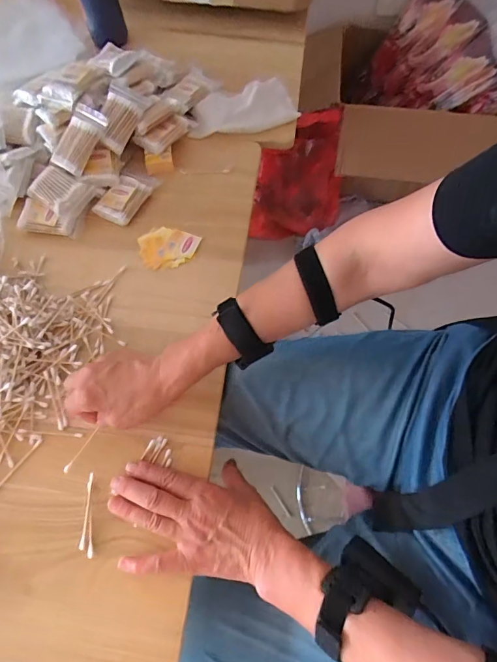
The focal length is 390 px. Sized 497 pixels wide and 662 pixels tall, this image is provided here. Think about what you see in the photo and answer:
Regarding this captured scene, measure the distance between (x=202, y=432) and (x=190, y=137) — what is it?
0.460 metres

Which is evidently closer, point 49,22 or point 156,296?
point 156,296

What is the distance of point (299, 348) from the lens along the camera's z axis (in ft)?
1.533

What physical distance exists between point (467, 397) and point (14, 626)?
1.542 ft

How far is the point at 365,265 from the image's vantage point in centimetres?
31.8

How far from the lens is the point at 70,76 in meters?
0.576

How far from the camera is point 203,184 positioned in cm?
59.4

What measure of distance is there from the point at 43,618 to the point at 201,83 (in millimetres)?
730

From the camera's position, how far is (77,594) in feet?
1.225

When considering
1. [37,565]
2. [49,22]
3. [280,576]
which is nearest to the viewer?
[280,576]

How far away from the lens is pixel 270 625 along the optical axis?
15.50 inches

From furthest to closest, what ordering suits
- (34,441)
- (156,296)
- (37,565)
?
(156,296) → (34,441) → (37,565)

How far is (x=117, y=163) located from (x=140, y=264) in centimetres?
19.2

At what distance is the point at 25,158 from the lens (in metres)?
0.567

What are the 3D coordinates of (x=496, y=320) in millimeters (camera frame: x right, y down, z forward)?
(263, -11, 416)

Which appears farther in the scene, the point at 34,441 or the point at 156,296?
the point at 156,296

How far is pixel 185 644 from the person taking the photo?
0.428m

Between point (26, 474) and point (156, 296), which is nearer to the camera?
point (26, 474)

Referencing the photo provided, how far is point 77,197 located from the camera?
53.6cm

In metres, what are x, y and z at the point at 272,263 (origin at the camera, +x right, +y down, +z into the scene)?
(0.074, -0.204, 1.181)

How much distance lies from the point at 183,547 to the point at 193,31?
87.1cm

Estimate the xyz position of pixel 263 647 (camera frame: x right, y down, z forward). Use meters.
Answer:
(0.015, 0.314, 0.387)

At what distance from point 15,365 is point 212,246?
11.14 inches
